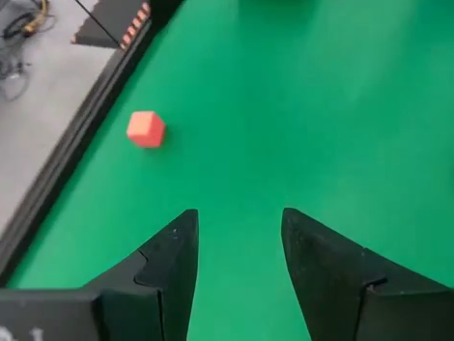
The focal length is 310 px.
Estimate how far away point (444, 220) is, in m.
0.255
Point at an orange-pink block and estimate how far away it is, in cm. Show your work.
Pixel: (147, 125)
Opposite edges: (142, 146), (149, 111)
Apparent size = √((149 − 142)² + (146 − 111)²) = 36 px
Physical size ≈ 4.2 cm
Distance from the camera = focal length × physical size / apparent size = 310 × 4.2 / 36 = 36.2 cm
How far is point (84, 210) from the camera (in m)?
0.381
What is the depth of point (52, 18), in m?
2.270
